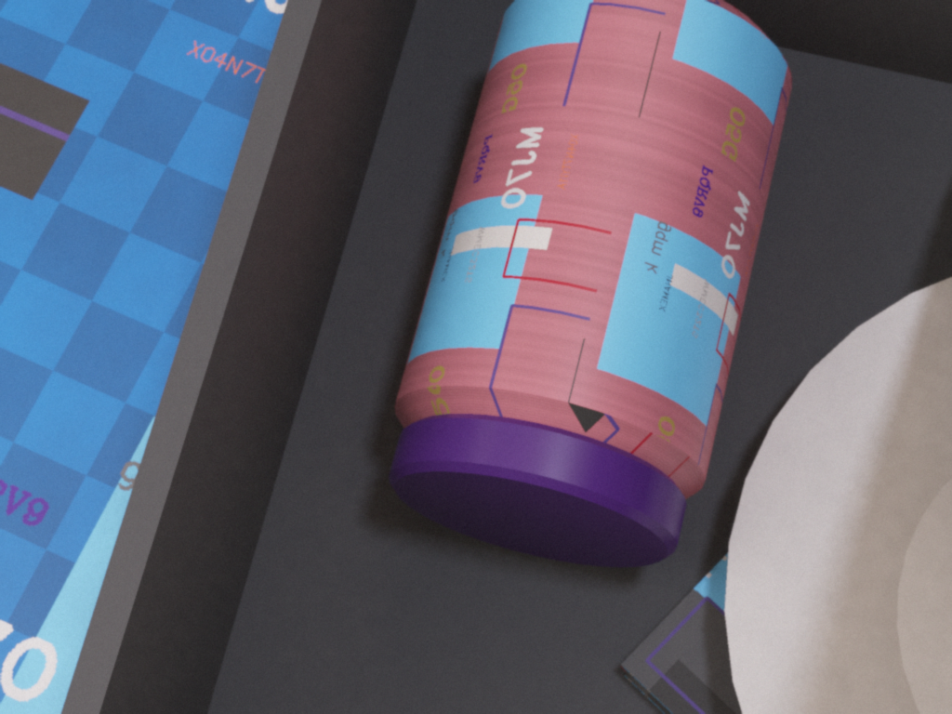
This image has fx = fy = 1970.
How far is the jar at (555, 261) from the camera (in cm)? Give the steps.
Real size ~ 7.8 cm
Edges: (441, 236), (743, 303)
Size in pixels = sqrt((743 - 441)**2 + (303 - 236)**2) = 309 px
Depth = focal length * real size / size in pixels = 1970 * 7.8 / 309 = 49.7 cm
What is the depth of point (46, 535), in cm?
53.9
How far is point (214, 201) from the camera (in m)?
0.571
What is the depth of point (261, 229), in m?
0.449
